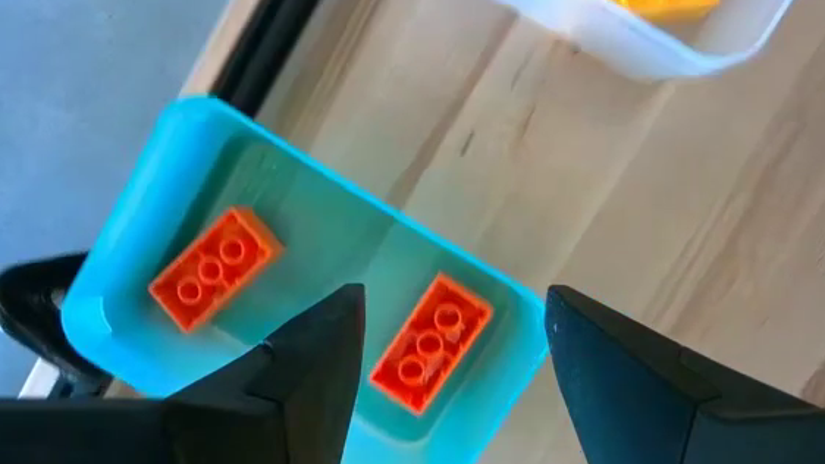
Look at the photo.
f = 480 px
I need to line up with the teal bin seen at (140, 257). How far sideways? 151 millimeters to the left
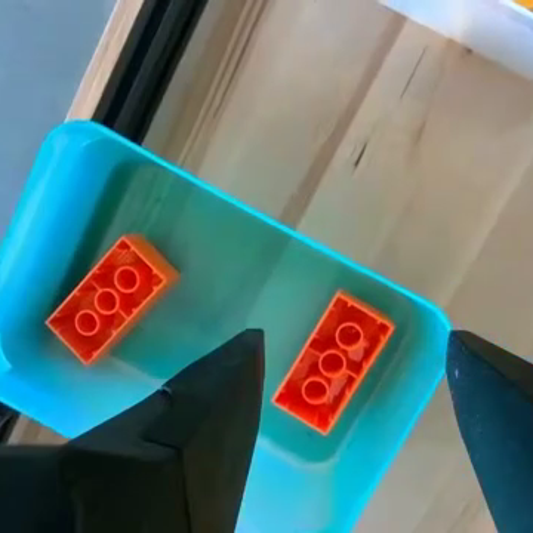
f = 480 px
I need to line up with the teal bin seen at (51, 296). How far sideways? 152 millimeters to the left
